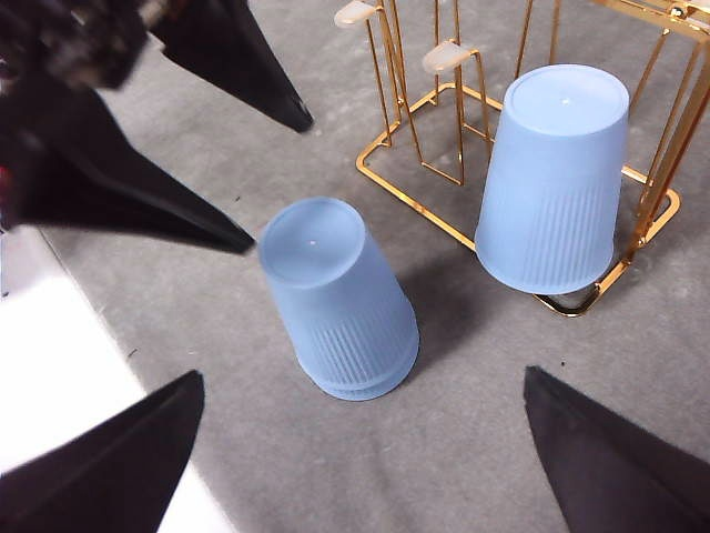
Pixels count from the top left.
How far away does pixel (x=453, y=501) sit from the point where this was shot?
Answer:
28.8 centimeters
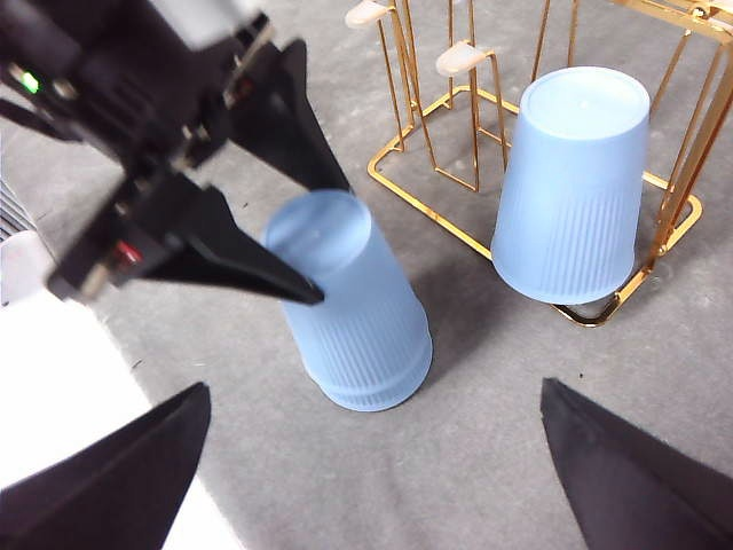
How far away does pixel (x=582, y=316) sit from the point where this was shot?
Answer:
33.5 centimeters
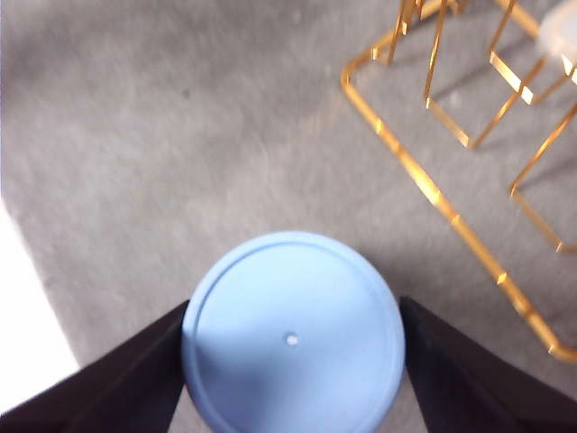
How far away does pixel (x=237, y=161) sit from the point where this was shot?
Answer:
27.9 centimeters
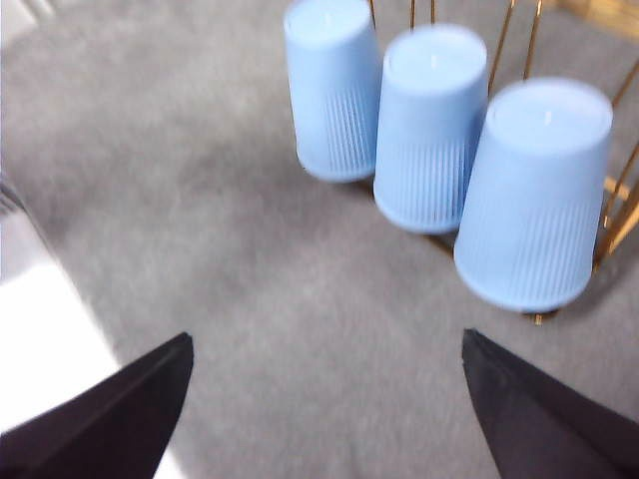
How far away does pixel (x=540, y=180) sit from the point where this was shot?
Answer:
21.0 centimeters
